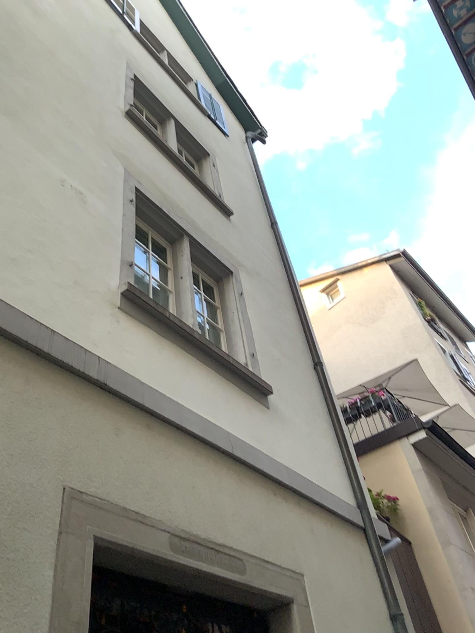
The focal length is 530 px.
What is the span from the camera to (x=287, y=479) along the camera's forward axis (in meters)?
4.07

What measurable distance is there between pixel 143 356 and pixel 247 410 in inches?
47.9

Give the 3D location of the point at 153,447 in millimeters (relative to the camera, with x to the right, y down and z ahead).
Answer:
(-491, 766, 3064)

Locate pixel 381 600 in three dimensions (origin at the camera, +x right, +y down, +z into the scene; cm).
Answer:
(119, 238, 442)

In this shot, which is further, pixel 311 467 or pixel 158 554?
pixel 311 467

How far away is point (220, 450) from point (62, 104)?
10.4ft

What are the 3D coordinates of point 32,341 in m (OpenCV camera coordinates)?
(-1.04, 0.13, 2.67)

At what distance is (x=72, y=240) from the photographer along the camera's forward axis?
3574 mm

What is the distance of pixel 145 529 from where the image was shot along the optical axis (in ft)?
8.85

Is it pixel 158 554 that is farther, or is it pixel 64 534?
pixel 158 554

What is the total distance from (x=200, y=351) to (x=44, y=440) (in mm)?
1858

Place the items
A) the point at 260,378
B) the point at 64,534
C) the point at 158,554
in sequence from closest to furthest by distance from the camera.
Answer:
the point at 64,534
the point at 158,554
the point at 260,378

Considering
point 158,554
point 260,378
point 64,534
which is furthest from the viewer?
point 260,378

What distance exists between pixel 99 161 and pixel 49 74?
899 millimetres

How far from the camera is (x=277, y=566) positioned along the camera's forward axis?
3439 mm

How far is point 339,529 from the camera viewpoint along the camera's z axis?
4.45m

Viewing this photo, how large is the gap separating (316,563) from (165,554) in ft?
5.26

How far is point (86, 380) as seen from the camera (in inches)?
114

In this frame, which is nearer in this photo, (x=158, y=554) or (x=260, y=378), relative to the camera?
(x=158, y=554)

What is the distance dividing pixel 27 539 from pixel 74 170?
2.83 meters

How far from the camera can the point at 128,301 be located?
3678mm

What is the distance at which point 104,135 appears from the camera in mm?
4859

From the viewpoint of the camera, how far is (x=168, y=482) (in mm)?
3006
